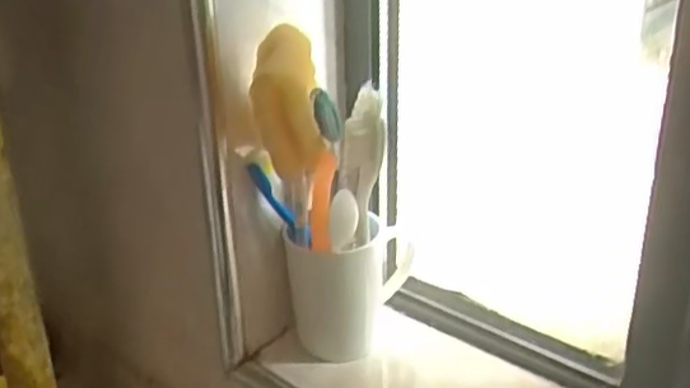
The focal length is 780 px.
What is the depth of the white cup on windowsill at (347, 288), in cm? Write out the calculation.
Edges: (368, 215), (367, 354)
Real size ≈ 9.3 cm
Size in the image = √((368 − 367)² + (354 − 215)²) = 139 px
Distance = focal length × real size ÷ size in the image = 780 × 9.3 ÷ 139 = 52.2 cm
